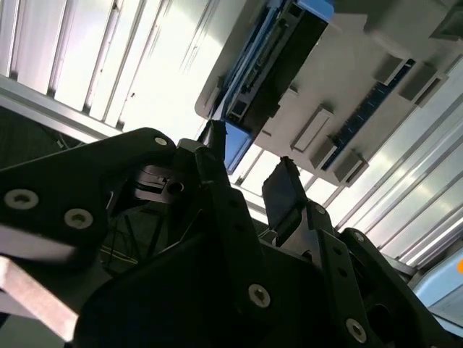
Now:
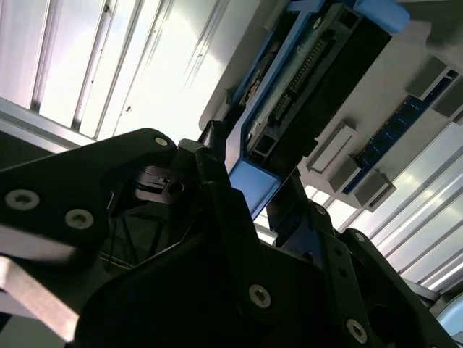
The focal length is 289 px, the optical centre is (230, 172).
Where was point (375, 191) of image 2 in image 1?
[350, 167]
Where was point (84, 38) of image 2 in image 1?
[95, 32]
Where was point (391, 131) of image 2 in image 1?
[362, 113]
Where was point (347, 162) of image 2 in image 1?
[325, 142]
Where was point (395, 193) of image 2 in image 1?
[369, 170]
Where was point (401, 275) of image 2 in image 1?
[382, 251]
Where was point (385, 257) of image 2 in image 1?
[365, 233]
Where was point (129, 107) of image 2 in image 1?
[134, 93]
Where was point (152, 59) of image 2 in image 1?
[153, 50]
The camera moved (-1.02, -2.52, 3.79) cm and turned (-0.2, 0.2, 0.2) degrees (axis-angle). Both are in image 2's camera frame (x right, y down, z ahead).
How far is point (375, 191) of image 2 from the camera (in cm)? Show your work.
Match in image 1: (350, 167)
Lens distortion: small
Without the rotation = (350, 167) rotated by (0.2, -0.2, -0.2) degrees = (349, 166)
Disparity in x = 349 - 375 = -26 px
Pixels from centre = 349 - 230 = 119 px
Depth = (focal length × move right - pixels from centre × move ahead) / disparity = (289 × (-1.02) - 119 × 3.79) / (-26) = (-294.78 - 451.01) / (-26) = -745.79 / (-26) = 28.7 cm
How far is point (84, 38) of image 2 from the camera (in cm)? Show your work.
Match in image 1: (95, 32)
Lens distortion: small
Without the rotation = (95, 32) rotated by (0.2, -0.2, -0.2) degrees = (93, 31)
Disparity in x = 93 - 84 = 9 px, too small to triangulate
Estimated depth ≈ 24.5 cm
